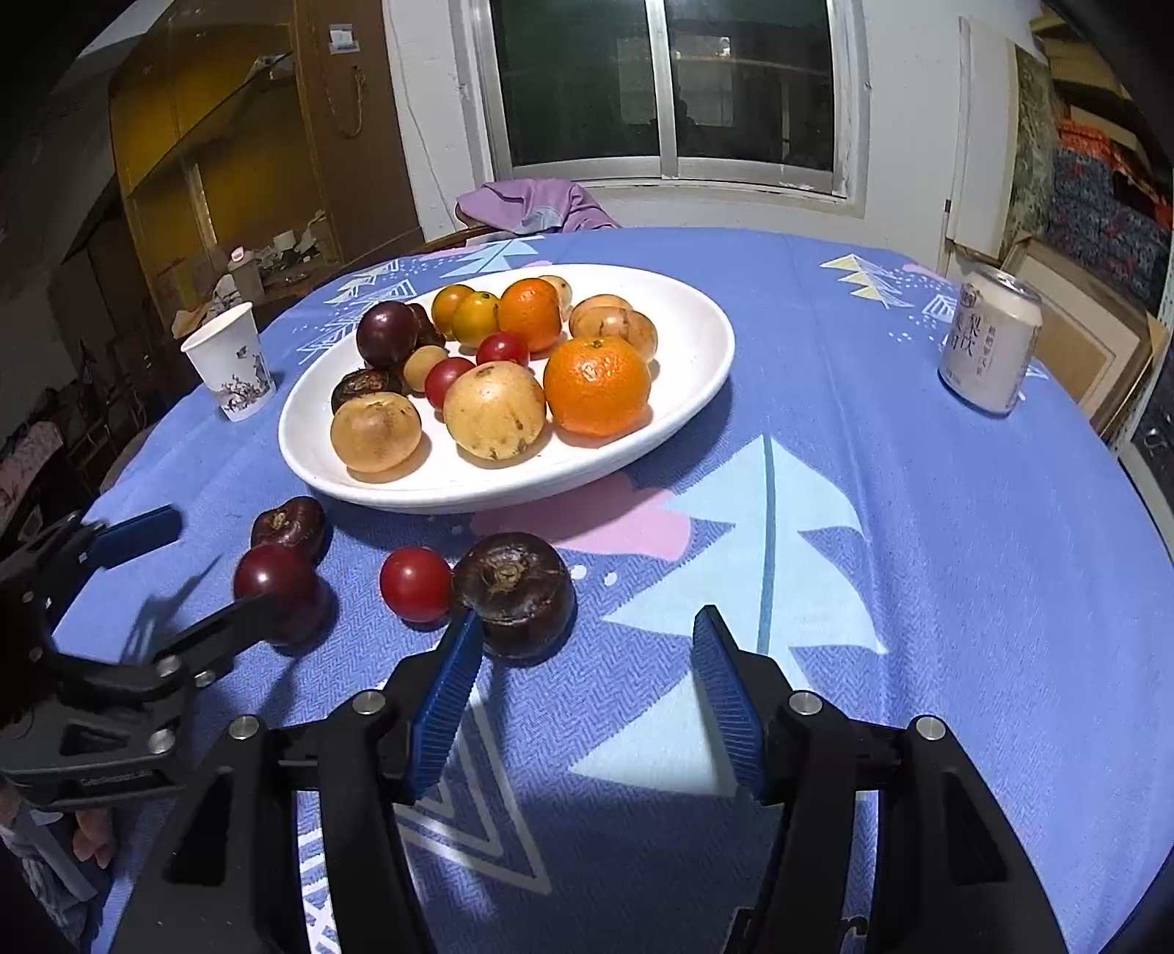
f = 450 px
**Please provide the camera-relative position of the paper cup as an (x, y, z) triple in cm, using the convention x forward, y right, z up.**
[24.7, -28.2, 11.6]

